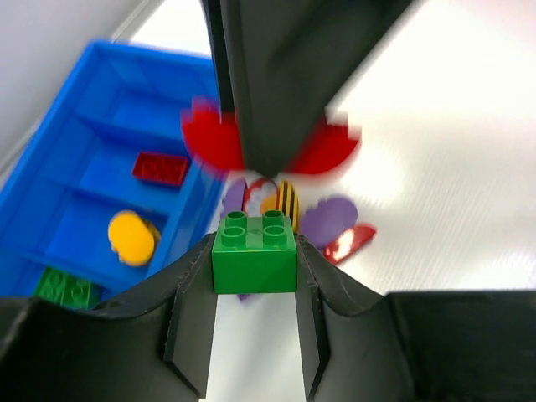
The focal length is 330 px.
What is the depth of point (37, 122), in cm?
48.8
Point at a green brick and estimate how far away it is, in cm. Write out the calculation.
Position in the image: (254, 249)
Opposite edges: (212, 253), (295, 251)
Span in the image = sqrt((295 - 212)^2 + (253 - 251)^2) = 83 px
Actual span ≈ 3.0 cm
Distance from the camera = focal length * actual span / span in the image = 330 * 3.0 / 83 = 11.9 cm
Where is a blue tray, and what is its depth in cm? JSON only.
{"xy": [115, 108], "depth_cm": 44.2}
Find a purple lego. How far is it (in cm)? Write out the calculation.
Position in the image: (322, 224)
Opposite edges: (317, 205), (339, 235)
Span in the image = sqrt((339 - 317)^2 + (235 - 205)^2) = 37 px
Actual span ≈ 3.8 cm
Distance from the camera = focal length * actual span / span in the image = 330 * 3.8 / 37 = 33.9 cm
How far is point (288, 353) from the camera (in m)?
0.326
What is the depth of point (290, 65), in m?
0.101
